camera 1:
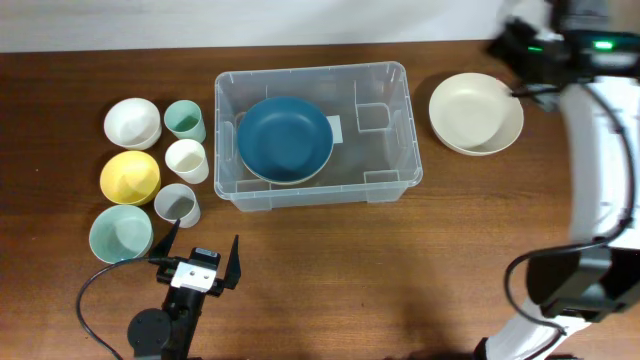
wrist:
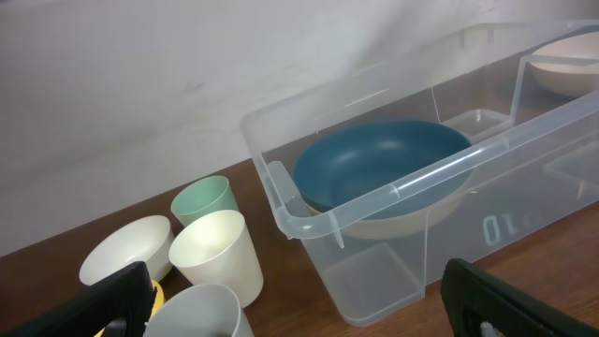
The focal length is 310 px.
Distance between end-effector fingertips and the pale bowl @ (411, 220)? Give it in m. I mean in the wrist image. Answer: 0.144 metres
